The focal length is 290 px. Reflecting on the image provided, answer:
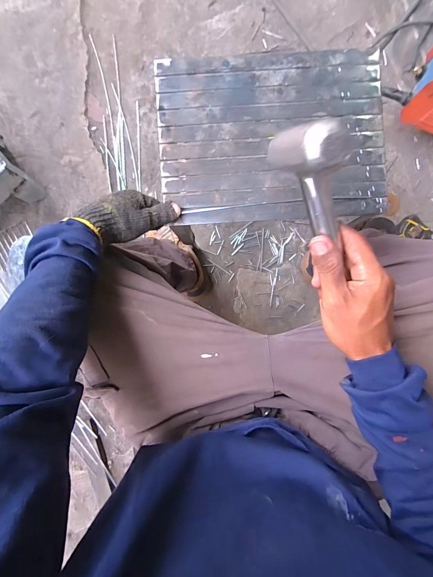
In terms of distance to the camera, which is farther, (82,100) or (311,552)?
(82,100)

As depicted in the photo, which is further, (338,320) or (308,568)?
(338,320)

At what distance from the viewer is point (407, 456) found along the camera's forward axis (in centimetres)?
26.4

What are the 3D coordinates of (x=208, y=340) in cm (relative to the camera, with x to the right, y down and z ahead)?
(-1.1, 7.3, 39.7)

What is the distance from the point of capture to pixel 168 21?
2.811 feet

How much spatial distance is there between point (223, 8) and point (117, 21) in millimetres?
312

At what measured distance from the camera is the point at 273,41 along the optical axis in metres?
0.840

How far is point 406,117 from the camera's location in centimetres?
71.3

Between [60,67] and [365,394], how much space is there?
44.11 inches

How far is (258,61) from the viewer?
17.84 inches

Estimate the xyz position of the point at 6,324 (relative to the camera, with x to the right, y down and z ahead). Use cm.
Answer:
(-18.0, 3.2, 24.8)

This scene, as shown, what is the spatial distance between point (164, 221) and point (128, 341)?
0.601ft

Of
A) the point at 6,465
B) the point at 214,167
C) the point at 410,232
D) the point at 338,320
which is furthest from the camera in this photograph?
the point at 410,232

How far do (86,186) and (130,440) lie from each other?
28.86 inches

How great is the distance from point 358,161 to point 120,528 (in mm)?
527

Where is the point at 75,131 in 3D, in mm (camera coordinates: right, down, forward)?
(-411, -456, 861)

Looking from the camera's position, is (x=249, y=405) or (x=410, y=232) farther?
(x=410, y=232)

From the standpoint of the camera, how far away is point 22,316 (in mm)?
256

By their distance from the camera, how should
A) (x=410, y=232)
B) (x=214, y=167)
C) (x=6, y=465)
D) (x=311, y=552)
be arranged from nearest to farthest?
(x=6, y=465) < (x=311, y=552) < (x=214, y=167) < (x=410, y=232)

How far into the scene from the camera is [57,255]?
312 millimetres

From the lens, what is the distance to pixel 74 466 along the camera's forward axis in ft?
2.719

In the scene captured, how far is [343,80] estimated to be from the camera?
450 millimetres

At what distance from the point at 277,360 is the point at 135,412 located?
209 millimetres
